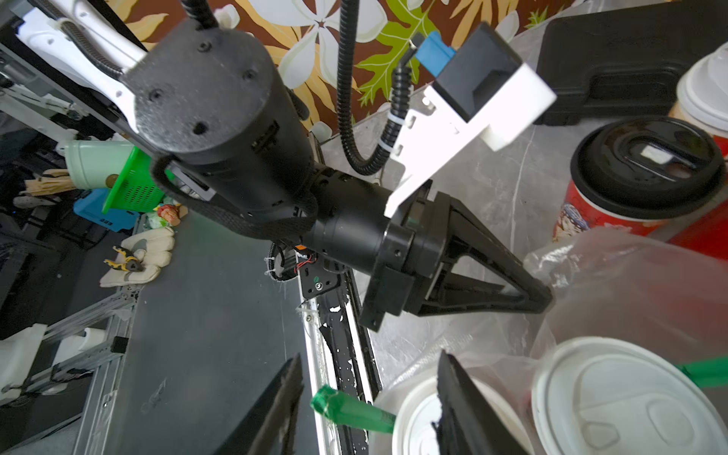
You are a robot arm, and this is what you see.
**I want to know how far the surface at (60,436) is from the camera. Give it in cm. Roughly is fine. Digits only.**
55

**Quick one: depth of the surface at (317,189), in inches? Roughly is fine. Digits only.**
7

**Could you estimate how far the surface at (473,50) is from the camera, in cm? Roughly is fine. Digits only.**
11

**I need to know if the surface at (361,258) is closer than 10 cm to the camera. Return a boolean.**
false

